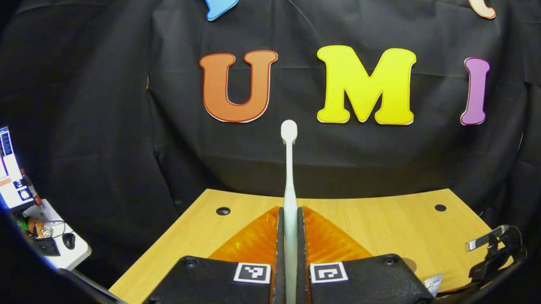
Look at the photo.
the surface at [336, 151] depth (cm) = 67
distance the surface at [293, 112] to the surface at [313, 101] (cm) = 8
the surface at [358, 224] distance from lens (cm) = 58
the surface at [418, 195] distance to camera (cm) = 66
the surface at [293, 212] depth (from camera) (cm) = 14
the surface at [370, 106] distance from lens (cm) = 59
